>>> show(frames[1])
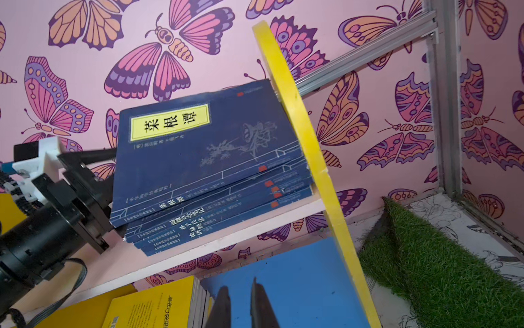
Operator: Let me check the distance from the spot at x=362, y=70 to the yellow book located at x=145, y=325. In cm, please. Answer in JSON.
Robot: {"estimate_cm": 65.3}
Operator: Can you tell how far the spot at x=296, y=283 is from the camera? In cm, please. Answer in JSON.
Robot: {"estimate_cm": 44.2}
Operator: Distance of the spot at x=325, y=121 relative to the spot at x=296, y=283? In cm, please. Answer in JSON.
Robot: {"estimate_cm": 34.7}
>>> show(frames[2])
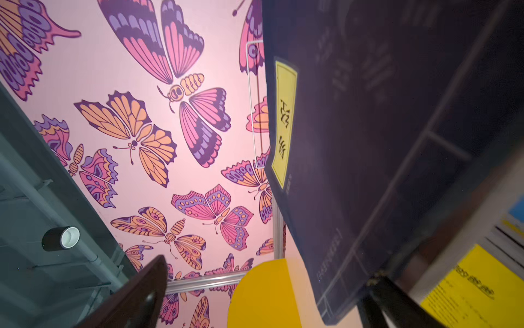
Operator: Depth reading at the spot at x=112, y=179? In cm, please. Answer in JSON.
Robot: {"estimate_cm": 49.4}
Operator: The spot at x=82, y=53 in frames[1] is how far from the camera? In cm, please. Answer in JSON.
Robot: {"estimate_cm": 47.6}
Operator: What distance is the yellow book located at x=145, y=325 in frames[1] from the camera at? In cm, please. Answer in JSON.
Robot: {"estimate_cm": 40.6}
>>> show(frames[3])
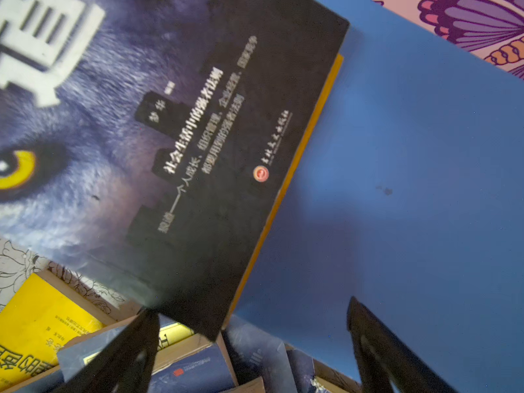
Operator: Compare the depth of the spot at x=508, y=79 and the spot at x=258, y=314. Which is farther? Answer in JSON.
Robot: {"estimate": "spot at x=508, y=79"}
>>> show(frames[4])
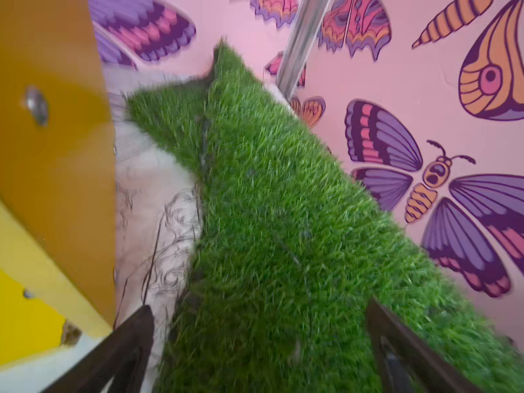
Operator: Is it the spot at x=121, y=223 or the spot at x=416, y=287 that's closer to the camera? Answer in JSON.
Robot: {"estimate": "spot at x=416, y=287"}
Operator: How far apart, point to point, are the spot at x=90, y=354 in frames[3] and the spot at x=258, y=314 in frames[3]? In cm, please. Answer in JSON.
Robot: {"estimate_cm": 17.7}
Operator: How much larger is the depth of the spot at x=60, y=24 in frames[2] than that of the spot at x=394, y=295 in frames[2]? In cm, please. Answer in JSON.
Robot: {"estimate_cm": 25.2}
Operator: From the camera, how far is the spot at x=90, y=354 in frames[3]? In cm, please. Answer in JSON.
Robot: {"estimate_cm": 18.7}
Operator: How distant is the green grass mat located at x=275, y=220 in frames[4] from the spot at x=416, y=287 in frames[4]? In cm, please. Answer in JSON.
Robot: {"estimate_cm": 11.6}
